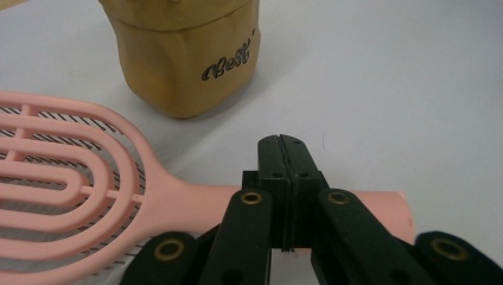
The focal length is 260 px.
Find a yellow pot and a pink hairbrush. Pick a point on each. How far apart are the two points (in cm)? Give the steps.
Yellow pot: pixel (184, 54), depth ≈ 11.6 cm
Pink hairbrush: pixel (89, 196), depth ≈ 10.2 cm
Difference in the image plane ≈ 7.1 cm
Depth difference = 11.6 - 10.2 = 1.4 cm
Straight-line distance = √(difference in the image plane² + depth difference²) = √(7.1² + 1.4²) = 7.2 cm
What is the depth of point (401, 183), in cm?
14.1
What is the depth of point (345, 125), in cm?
15.9
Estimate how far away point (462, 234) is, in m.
0.128
